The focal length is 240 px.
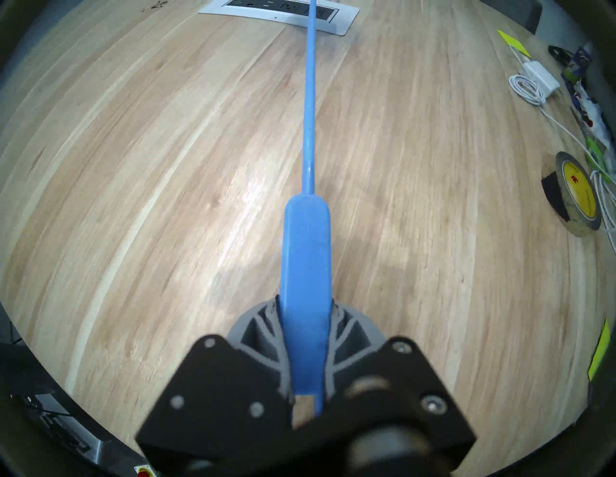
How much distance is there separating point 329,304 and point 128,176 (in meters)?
0.219

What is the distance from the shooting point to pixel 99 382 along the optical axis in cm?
14.2

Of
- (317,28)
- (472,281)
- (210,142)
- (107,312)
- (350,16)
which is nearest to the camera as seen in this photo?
(107,312)

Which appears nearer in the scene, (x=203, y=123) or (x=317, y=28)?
(x=203, y=123)

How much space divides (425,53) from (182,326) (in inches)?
17.74

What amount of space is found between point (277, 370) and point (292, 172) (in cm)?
17.3

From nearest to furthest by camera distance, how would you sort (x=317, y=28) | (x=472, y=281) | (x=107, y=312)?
(x=107, y=312) → (x=472, y=281) → (x=317, y=28)

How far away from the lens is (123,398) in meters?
0.140

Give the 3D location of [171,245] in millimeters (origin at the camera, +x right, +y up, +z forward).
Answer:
(-108, -10, 183)

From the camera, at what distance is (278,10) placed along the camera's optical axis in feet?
1.037

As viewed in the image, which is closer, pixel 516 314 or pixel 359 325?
pixel 359 325

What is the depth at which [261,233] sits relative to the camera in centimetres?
19.1

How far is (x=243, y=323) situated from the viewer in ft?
0.299

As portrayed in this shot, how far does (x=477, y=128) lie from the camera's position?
0.251 m

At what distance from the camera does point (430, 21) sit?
348 mm

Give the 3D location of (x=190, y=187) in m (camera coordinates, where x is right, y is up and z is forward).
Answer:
(-0.101, 0.041, 0.201)

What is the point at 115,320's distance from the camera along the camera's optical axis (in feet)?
0.524

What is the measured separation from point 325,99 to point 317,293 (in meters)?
0.223

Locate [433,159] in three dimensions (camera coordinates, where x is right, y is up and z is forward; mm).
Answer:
(132, 76, 228)

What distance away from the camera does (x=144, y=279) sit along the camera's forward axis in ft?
0.565

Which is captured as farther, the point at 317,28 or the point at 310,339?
the point at 317,28

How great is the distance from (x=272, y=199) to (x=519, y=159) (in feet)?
0.985

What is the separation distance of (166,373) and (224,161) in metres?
0.181
